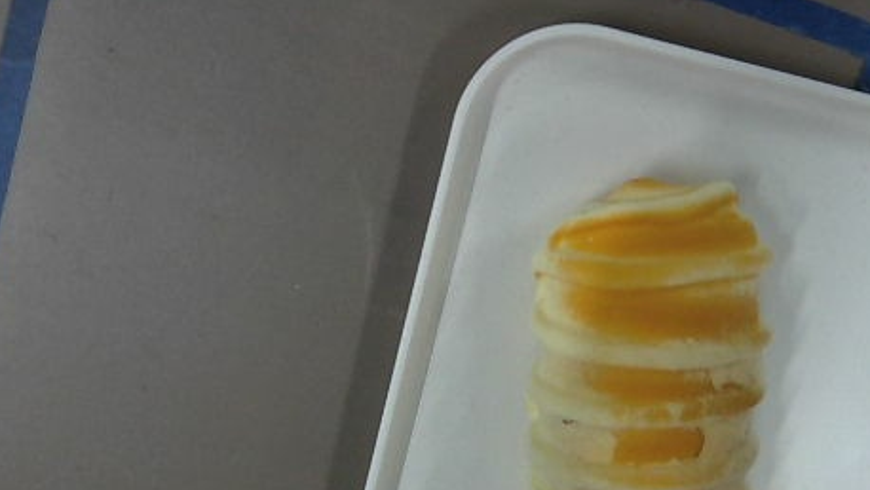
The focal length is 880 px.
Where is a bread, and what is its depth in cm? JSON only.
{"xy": [646, 395], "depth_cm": 22.9}
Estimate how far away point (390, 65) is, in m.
0.253
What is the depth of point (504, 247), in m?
0.262
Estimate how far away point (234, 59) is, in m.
0.252
